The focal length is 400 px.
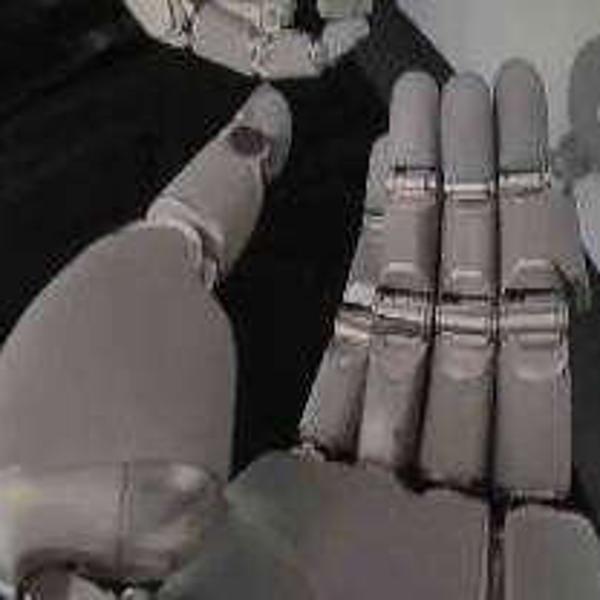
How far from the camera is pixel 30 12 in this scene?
3.049ft

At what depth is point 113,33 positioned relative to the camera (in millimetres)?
1125

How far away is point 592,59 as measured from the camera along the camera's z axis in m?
0.148

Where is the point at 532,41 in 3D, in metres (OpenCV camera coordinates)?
(0.149, -0.124, 0.200)

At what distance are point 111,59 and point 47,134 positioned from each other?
1.062 ft

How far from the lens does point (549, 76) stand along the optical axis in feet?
0.650

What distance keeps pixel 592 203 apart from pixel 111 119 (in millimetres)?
1196

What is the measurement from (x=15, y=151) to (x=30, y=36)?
31.5 cm

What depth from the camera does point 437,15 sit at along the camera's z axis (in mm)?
295

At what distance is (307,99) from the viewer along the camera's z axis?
956mm

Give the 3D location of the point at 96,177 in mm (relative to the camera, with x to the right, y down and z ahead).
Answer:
(-548, -254, 948)

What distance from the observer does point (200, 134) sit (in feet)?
3.158

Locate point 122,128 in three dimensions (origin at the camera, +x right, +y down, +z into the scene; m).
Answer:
(-0.516, -0.390, 1.020)

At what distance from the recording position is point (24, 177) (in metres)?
0.995

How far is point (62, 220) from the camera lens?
2.939ft
